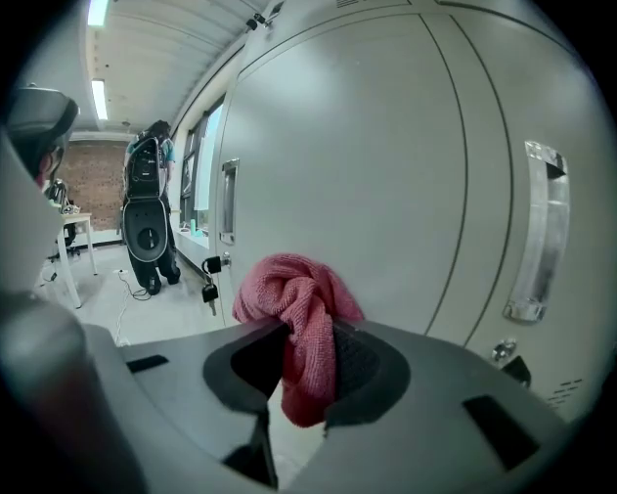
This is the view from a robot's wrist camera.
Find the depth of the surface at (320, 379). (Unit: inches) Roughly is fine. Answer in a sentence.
The distance between the camera and the surface at (320, 379) comes out to 3 inches.
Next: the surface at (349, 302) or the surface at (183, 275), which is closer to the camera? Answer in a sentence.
Depth-wise, of the surface at (349, 302) and the surface at (183, 275), the nearer is the surface at (349, 302).
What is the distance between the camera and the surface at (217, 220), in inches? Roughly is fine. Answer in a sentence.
From the lens, the surface at (217, 220) is about 7 inches away.
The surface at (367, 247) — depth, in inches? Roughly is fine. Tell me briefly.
The depth of the surface at (367, 247) is 3 inches.
